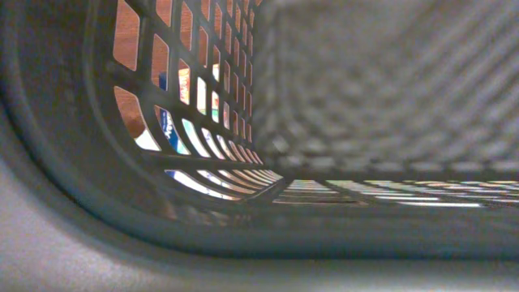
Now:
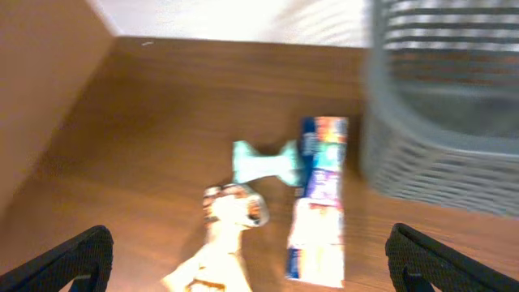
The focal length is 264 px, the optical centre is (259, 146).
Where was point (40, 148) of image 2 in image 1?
out of view
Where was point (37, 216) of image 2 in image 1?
out of view
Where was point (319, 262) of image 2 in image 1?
out of view
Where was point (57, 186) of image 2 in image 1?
out of view
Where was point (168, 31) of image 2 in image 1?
out of view
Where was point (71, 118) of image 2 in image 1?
out of view
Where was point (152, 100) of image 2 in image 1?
out of view
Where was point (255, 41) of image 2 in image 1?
out of view
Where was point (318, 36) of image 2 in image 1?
out of view
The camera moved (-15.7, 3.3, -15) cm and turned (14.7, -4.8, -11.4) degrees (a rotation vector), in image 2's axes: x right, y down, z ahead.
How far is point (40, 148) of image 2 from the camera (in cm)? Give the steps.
Match in image 1: out of view, so can't triangulate
Depth by eye ≈ 59.6 cm
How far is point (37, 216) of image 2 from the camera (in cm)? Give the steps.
Match in image 1: out of view, so can't triangulate
Depth by eye ≈ 52.6 cm
